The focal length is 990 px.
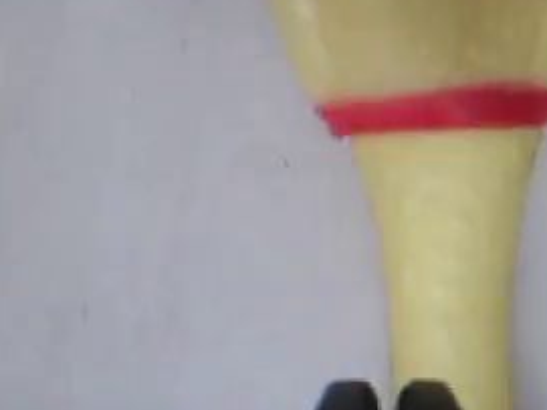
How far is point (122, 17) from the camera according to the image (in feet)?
0.796

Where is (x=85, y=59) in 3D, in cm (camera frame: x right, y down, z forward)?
(-4.5, -3.5, 24.5)

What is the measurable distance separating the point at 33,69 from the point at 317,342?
95mm

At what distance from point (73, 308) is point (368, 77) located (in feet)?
0.349

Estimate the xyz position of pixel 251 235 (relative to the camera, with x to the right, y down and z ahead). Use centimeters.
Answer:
(-0.5, 0.7, 24.2)

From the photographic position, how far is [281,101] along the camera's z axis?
0.238 meters

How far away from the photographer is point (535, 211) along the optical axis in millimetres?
230

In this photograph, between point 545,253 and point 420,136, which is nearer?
point 420,136

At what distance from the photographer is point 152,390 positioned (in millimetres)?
248

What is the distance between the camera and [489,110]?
0.180 meters

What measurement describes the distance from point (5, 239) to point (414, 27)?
0.124 meters

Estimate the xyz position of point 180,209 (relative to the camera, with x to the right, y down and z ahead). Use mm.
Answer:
(-22, 1, 244)

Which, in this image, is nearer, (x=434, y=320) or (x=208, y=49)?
(x=434, y=320)

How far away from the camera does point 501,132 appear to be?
182mm

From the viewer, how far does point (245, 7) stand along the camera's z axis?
0.238 metres

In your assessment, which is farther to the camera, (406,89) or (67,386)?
(67,386)

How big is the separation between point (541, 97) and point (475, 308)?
0.042 m

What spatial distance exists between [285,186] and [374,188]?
0.166ft

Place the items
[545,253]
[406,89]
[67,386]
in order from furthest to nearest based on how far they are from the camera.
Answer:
[67,386], [545,253], [406,89]

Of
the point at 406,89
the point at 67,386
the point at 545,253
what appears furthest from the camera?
the point at 67,386

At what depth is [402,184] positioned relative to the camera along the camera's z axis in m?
0.186

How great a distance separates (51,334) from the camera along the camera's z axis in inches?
9.89

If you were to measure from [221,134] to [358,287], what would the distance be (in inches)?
1.95
